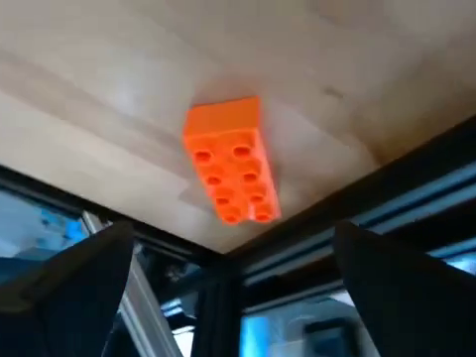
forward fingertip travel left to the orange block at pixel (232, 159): 36 mm
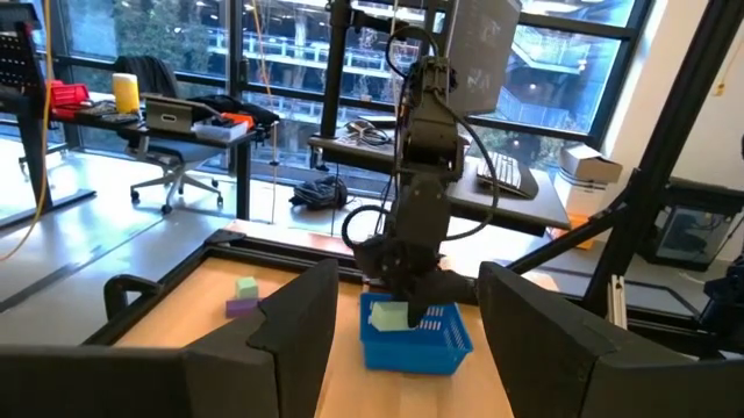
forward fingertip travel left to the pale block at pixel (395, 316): 338 mm
